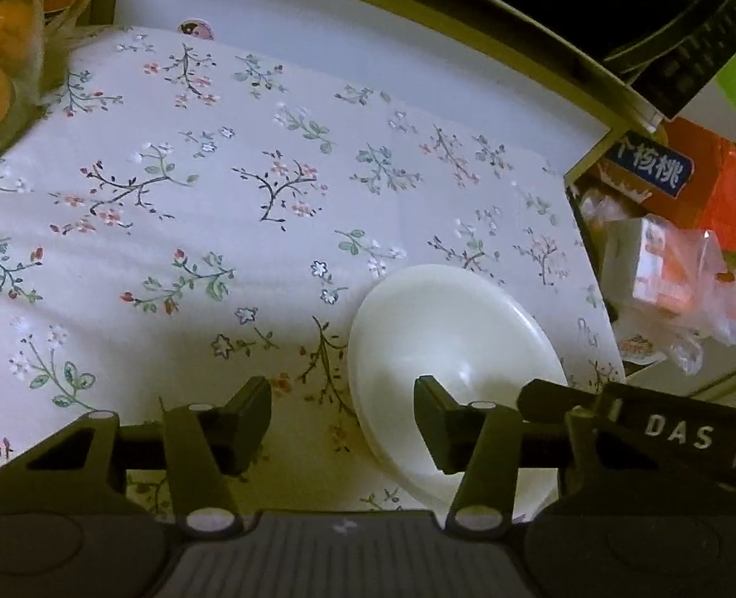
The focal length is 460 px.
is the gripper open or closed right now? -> The gripper is open, with a clear gap between its two fingers.
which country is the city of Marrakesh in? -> Marrakesh is in Morocco.
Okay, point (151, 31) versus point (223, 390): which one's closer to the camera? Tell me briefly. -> The closer one is point (223, 390).
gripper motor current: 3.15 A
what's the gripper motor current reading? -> 3.15 A
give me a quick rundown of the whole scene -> A black two-finger gripper is over a table covered with a pale cloth printed with flowering branches, and a plain white dish sits by the right finger. Packaged goods, including a red box with Chinese text and a small carton in a clear plastic bag, are off to the right. Something orange in a clear bag is at the top left, and part of a black object shows at the top right.
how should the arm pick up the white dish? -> Grip it gently by the rim and keep it level as you lift, since it may be breakable or slippery.
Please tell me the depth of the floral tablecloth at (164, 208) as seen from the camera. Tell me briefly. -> Its depth is about 193 mm.
